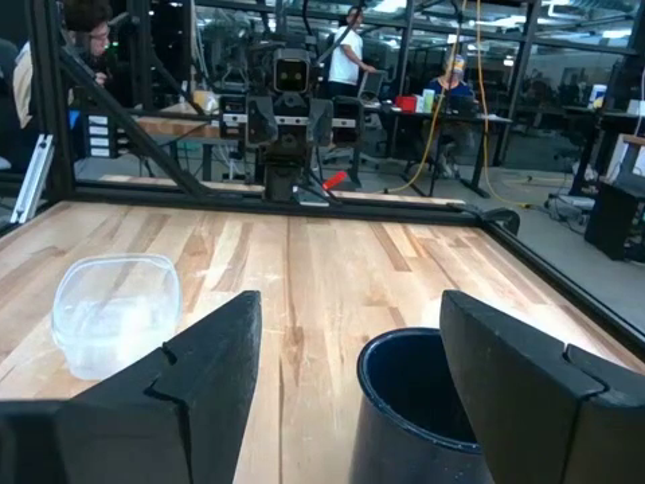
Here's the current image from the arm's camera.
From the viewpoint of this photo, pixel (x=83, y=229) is 60 cm away.
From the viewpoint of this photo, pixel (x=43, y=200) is 68 cm away.
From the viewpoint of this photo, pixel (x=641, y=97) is 347 cm away.
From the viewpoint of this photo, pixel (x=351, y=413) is 33 cm away.
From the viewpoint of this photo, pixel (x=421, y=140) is 413 cm away.
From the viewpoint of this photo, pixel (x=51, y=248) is 53 cm away.
